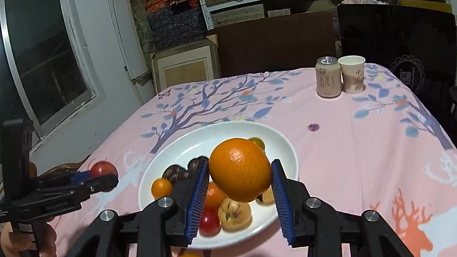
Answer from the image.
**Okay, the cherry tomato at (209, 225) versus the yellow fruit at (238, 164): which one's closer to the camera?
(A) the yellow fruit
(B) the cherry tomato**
A

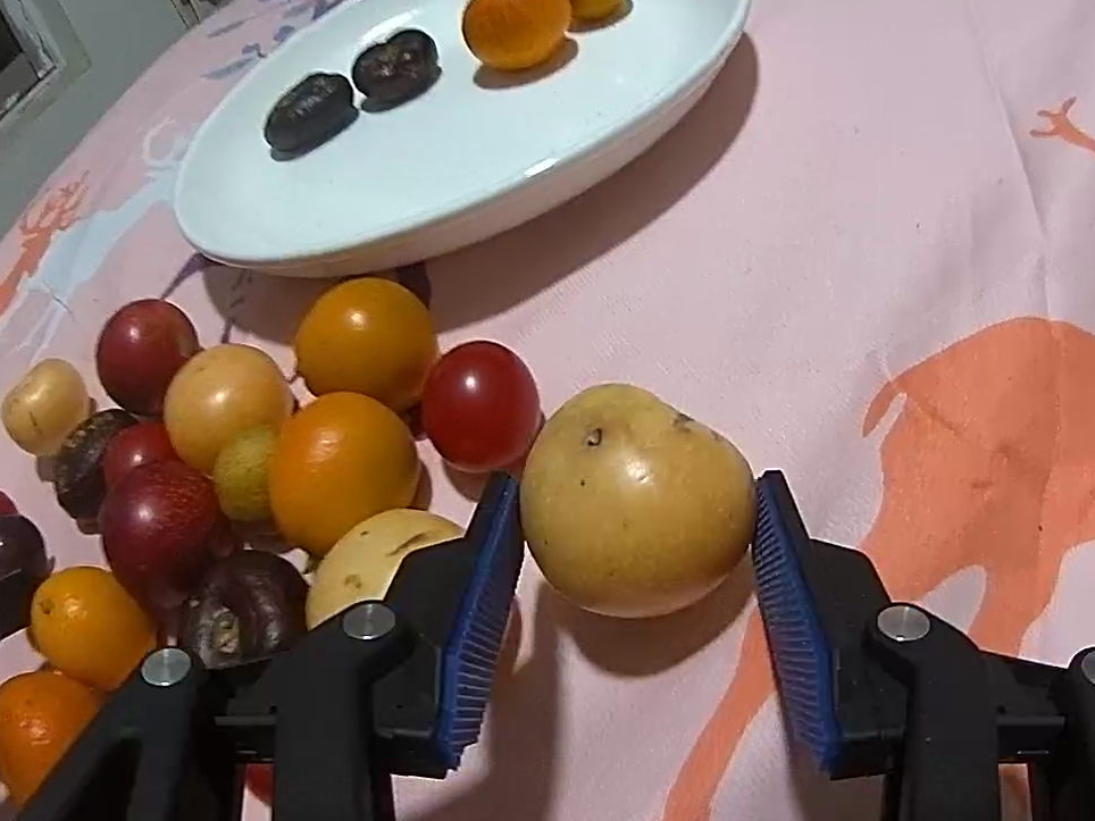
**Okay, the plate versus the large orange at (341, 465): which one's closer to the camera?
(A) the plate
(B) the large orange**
B

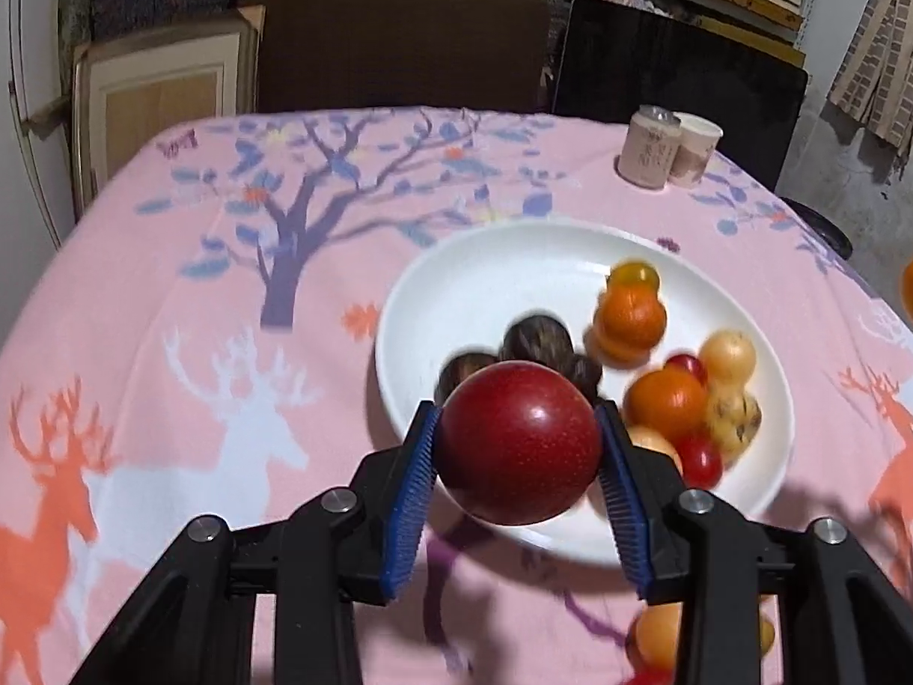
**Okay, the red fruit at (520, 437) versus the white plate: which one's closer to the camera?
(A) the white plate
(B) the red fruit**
B

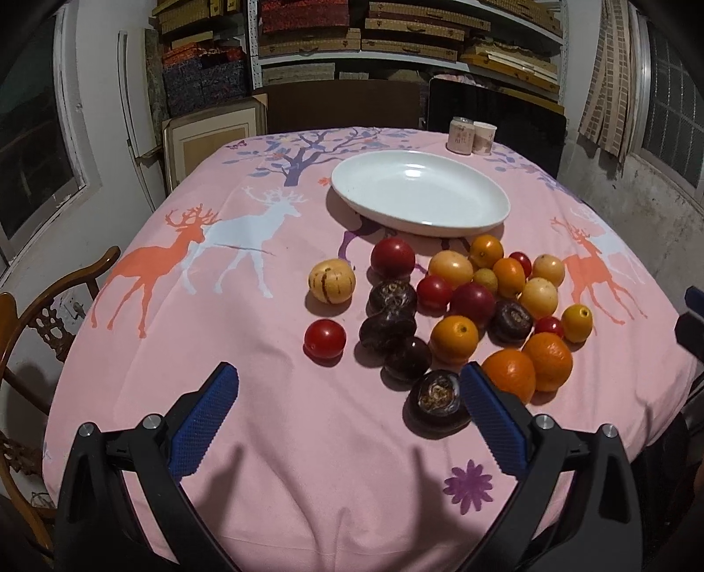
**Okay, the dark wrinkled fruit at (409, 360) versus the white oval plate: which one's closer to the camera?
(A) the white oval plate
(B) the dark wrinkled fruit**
B

